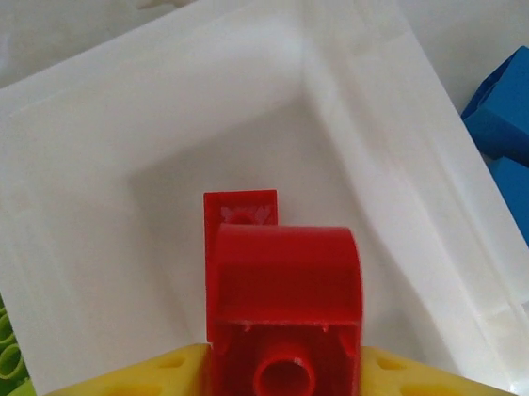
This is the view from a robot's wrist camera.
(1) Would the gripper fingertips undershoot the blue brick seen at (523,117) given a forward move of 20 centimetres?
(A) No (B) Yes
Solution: A
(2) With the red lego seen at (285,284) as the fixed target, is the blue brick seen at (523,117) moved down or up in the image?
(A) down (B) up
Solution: A
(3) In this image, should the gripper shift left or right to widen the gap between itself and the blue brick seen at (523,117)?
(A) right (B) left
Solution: B
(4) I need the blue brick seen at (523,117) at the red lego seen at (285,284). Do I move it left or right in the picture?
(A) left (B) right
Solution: A
